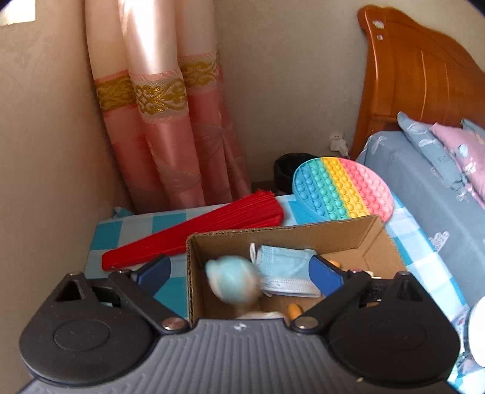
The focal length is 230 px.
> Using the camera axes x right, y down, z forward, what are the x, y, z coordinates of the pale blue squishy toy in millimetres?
-6, 75, 202
